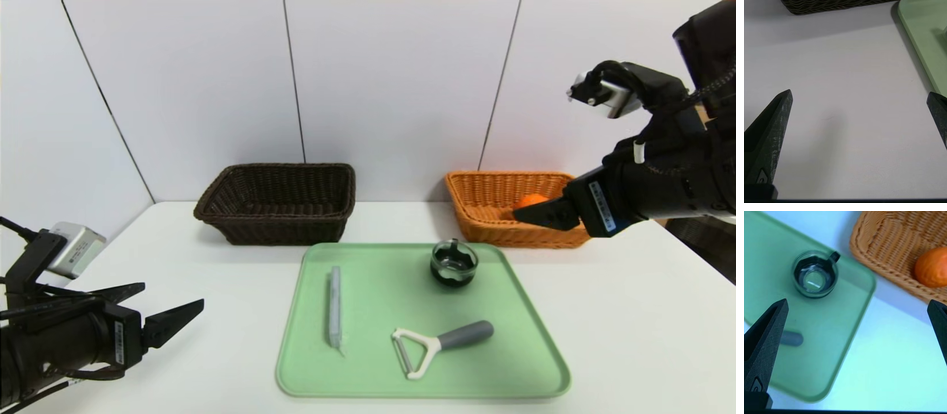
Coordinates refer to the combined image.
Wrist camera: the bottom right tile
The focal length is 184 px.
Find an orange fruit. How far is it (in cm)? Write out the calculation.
Location: (938, 267)
Edges: (936, 247), (940, 287)
Size in pixels = sqrt((940 - 936)^2 + (287 - 247)^2) = 40 px
Real size ≈ 6.9 cm
Distance = focal length * real size / size in pixels = 184 * 6.9 / 40 = 31.7 cm
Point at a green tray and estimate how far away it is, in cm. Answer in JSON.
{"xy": [828, 329], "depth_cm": 33.6}
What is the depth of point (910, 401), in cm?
34.2
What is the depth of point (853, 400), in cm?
32.5
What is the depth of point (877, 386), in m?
0.336
